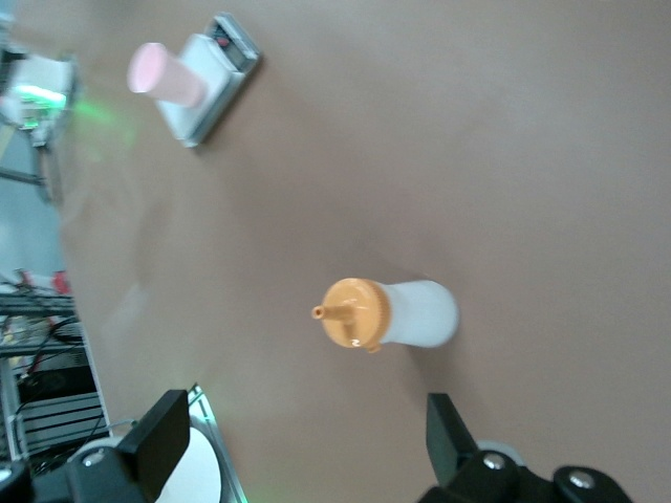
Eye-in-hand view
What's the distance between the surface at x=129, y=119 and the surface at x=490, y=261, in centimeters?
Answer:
around 79.9 cm
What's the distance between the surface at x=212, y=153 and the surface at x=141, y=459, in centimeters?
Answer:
around 63.2 cm
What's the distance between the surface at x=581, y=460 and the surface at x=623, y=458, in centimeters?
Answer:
around 3.1 cm
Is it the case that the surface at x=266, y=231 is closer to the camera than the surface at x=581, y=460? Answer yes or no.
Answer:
no
